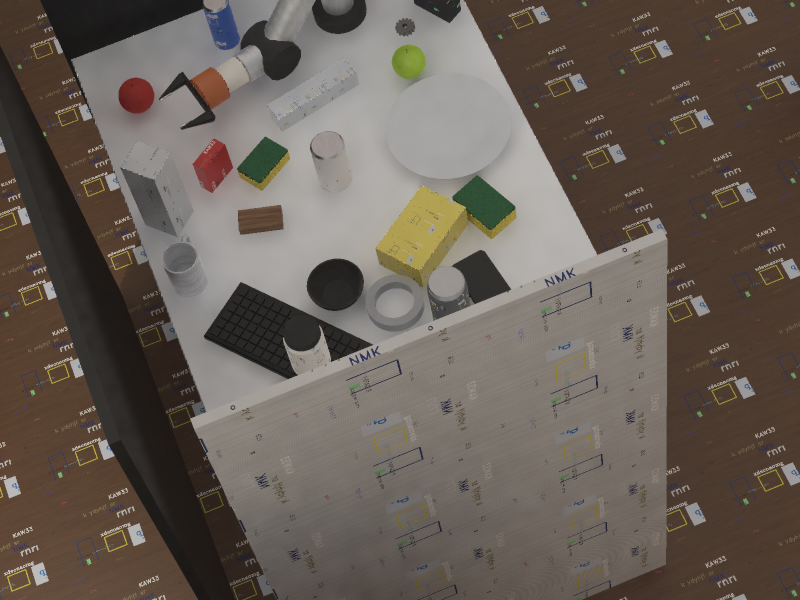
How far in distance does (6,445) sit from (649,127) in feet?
5.74

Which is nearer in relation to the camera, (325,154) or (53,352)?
(325,154)

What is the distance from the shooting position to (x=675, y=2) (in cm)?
512.9

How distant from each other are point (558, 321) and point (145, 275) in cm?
188.1

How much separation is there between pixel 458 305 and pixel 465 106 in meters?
0.51

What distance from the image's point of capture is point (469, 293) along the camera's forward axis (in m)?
3.71

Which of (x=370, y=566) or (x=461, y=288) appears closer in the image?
(x=461, y=288)

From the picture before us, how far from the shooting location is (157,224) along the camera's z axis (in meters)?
3.84

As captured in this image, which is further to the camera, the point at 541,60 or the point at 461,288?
the point at 541,60

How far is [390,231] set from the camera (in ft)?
12.23

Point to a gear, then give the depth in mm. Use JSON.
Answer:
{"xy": [406, 24], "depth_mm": 4023}

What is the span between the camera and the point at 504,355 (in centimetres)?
328.8

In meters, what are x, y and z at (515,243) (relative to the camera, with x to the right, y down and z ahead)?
(0.218, -0.106, 3.757)

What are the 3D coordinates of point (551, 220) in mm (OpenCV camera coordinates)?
(287, -150, 3772)

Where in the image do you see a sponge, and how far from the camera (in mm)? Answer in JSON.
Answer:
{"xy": [485, 206], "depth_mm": 3756}

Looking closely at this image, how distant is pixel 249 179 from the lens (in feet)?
12.70

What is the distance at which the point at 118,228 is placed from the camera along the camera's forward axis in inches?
196.51

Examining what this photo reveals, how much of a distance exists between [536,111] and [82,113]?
117.9 centimetres

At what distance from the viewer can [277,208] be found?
3829 millimetres
